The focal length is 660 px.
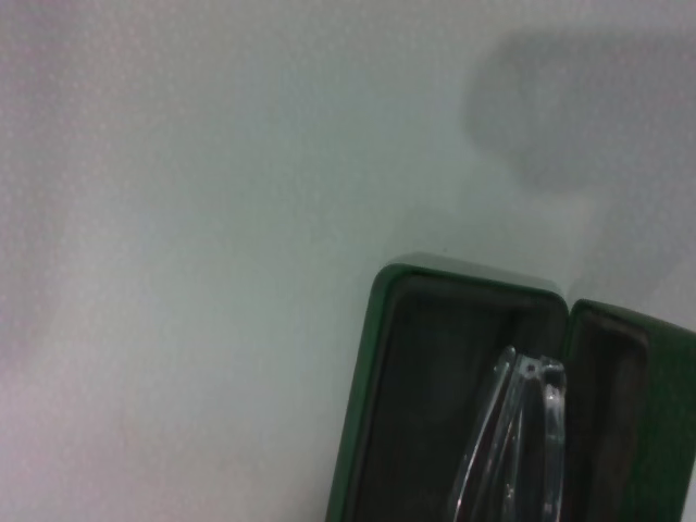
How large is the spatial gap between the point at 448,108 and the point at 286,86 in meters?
0.053

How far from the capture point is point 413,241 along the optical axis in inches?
8.55

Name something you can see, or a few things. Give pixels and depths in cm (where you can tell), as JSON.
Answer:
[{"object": "clear glasses", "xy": [521, 436]}, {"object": "case", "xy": [364, 413], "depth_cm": 21.5}]

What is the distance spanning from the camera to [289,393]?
0.704ft

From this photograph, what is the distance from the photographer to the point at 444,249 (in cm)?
21.9

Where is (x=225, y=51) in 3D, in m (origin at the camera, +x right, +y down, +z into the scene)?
(-0.040, -0.065, 0.203)

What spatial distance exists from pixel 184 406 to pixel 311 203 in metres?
0.076

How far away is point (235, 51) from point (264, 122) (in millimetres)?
23

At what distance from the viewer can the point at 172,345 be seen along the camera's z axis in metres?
0.207

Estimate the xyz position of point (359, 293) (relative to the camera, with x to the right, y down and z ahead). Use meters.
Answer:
(0.001, 0.010, 0.216)

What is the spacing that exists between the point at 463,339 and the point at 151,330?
100 mm

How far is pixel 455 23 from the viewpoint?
0.213 m

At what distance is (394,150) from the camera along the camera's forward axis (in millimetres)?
214

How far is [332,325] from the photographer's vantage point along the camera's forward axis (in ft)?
0.706

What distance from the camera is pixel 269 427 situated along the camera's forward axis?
215mm
